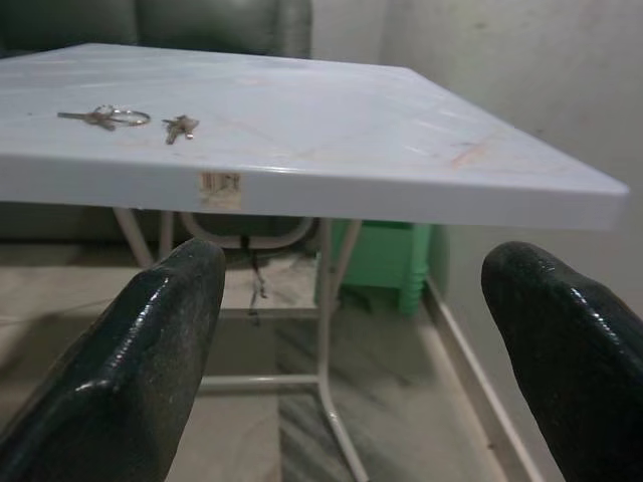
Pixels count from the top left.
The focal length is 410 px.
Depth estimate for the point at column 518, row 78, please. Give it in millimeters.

The depth is 895 mm.

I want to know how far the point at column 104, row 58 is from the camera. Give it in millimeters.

Looks like 766 mm.

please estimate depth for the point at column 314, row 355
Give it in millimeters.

1107 mm, roughly.

